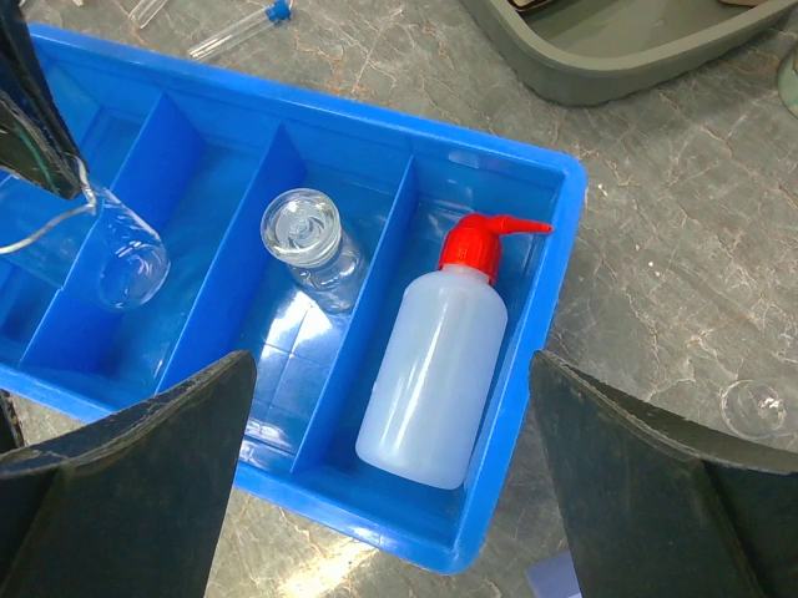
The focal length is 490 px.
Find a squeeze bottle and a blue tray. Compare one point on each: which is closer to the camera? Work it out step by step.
Squeeze bottle: at (430, 389), depth ~ 24.3 cm
Blue tray: at (197, 143), depth ~ 34.2 cm
Comparison: 24.3 < 34.2
Answer: squeeze bottle
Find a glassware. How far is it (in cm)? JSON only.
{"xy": [303, 233], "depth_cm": 23.0}
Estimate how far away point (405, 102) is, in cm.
35.2
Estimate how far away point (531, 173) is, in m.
0.246
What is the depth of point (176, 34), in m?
0.389
